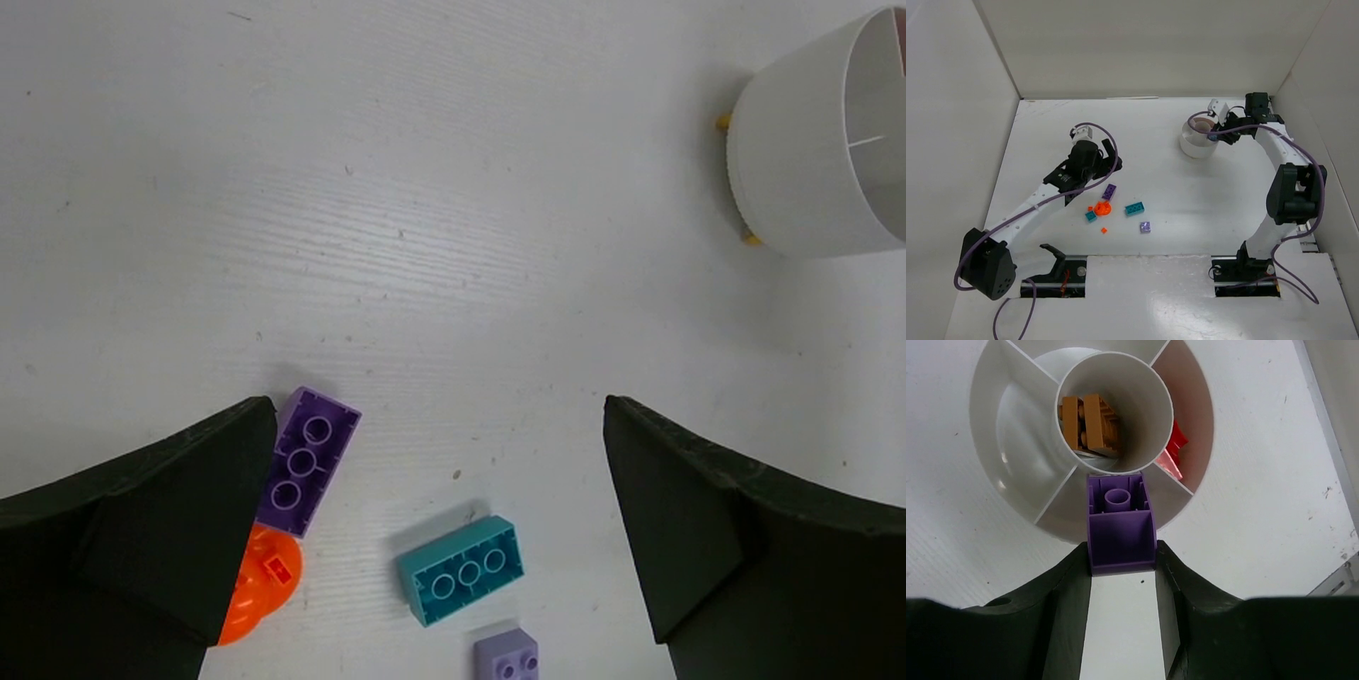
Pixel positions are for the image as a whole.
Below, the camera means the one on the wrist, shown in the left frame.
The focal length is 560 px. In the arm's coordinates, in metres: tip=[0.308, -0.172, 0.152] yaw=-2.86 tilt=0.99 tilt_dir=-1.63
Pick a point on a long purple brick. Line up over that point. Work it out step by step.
Long purple brick: pixel (307, 460)
Going straight down, the gripper lands at: (316, 385)
Error right in the image ~ -0.009 m
Error up in the image ~ -0.034 m
Image right, in the arm's axes = (cos(yaw), sin(yaw)) = (cos(-2.86), sin(-2.86)) = (-0.961, -0.278)
Image up, in the arm's axes = (-sin(yaw), cos(yaw)) = (0.278, -0.961)
Move = error right * image right + error up * image up = -0.009 * (-0.961, -0.278) + (-0.034) * (0.278, -0.961) = (-0.001, 0.035) m
New position = tip + move = (0.308, -0.172) + (-0.001, 0.035) = (0.307, -0.137) m
Length of the move = sqrt((-0.001)**2 + 0.035**2) = 0.035 m
Already lined up (within 0.02 m)? 0.035 >= 0.02, so no
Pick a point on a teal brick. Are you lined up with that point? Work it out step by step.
Teal brick: pixel (460, 570)
Going straight down, the gripper lands at: (316, 385)
Error right in the image ~ 0.071 m
Error up in the image ~ -0.099 m
Image right, in the arm's axes = (cos(yaw), sin(yaw)) = (cos(-2.86), sin(-2.86)) = (-0.961, -0.278)
Image up, in the arm's axes = (-sin(yaw), cos(yaw)) = (0.278, -0.961)
Move = error right * image right + error up * image up = 0.071 * (-0.961, -0.278) + (-0.099) * (0.278, -0.961) = (-0.096, 0.075) m
New position = tip + move = (0.308, -0.172) + (-0.096, 0.075) = (0.212, -0.097) m
Length of the move = sqrt((-0.096)**2 + 0.075**2) = 0.122 m
Lined up (within 0.02 m)? 0.122 >= 0.02, so no
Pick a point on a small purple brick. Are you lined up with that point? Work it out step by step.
Small purple brick: pixel (506, 660)
Going straight down, the gripper lands at: (316, 385)
Error right in the image ~ 0.103 m
Error up in the image ~ -0.157 m
Image right, in the arm's axes = (cos(yaw), sin(yaw)) = (cos(-2.86), sin(-2.86)) = (-0.961, -0.278)
Image up, in the arm's axes = (-sin(yaw), cos(yaw)) = (0.278, -0.961)
Move = error right * image right + error up * image up = 0.103 * (-0.961, -0.278) + (-0.157) * (0.278, -0.961) = (-0.143, 0.122) m
New position = tip + move = (0.308, -0.172) + (-0.143, 0.122) = (0.165, -0.050) m
Length of the move = sqrt((-0.143)**2 + 0.122**2) = 0.188 m
Lined up (within 0.02 m)? 0.188 >= 0.02, so no
